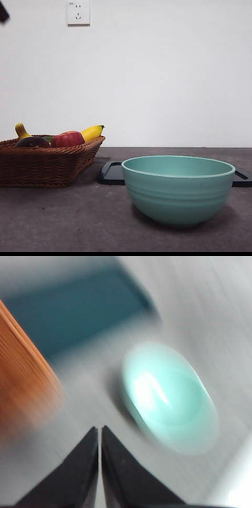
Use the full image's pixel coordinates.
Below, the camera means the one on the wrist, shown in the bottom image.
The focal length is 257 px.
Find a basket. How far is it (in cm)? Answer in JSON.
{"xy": [22, 378], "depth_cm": 34.3}
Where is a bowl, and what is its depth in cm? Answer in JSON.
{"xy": [169, 400], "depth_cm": 42.2}
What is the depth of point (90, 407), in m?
0.383
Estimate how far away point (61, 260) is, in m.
0.537
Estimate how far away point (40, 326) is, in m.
0.435
